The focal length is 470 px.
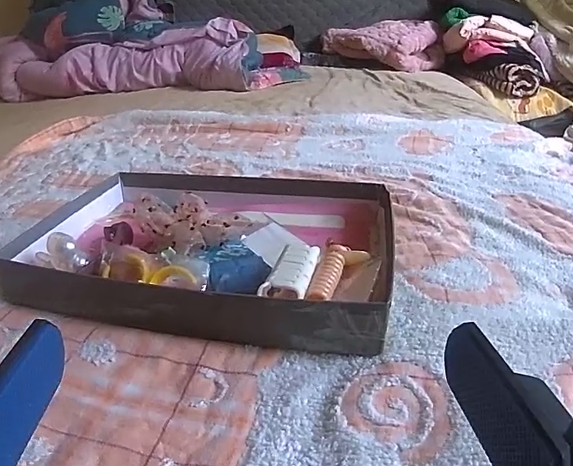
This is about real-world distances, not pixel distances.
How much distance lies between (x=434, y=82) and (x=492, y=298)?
118.7 centimetres

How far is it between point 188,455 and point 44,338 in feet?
0.505

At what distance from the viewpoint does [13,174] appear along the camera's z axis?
638mm

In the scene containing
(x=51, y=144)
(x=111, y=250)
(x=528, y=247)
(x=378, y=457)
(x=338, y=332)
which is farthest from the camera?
(x=51, y=144)

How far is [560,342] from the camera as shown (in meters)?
0.281

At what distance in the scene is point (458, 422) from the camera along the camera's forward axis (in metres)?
0.232

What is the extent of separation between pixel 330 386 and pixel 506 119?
88.1cm

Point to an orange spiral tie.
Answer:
[330,272]

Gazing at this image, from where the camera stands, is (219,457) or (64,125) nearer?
(219,457)

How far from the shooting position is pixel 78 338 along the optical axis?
29.5cm

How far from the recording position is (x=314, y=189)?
1.591 ft

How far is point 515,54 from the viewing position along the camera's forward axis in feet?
4.878

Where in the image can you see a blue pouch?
(236, 268)

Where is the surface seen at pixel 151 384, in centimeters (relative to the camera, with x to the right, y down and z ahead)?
(-8.0, 9.3, 26.7)

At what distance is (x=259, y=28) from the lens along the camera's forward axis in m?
2.019

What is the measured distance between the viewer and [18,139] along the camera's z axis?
0.915 meters

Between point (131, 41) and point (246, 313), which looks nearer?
point (246, 313)

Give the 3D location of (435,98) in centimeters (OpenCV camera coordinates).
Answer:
(39.1, -34.1, 114.7)

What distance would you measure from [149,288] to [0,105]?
1.490 metres
